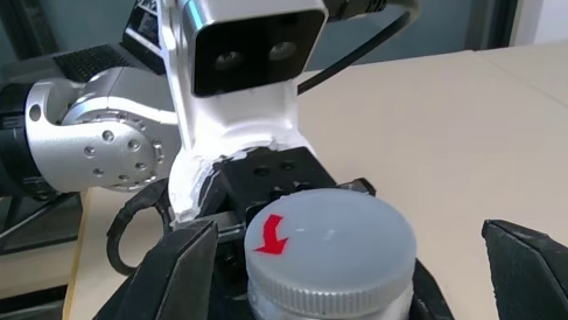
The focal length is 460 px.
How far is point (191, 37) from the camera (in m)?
0.15
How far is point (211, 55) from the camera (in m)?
0.15
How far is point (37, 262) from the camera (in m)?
1.18
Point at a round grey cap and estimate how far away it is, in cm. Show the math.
Location: (329, 251)
Endpoints: (245, 254), (415, 254)
Apparent size = 415 - 245 = 170 px
Real size ≈ 5.2 cm
Distance from the camera = focal length × real size / apparent size = 460 × 5.2 / 170 = 14.1 cm
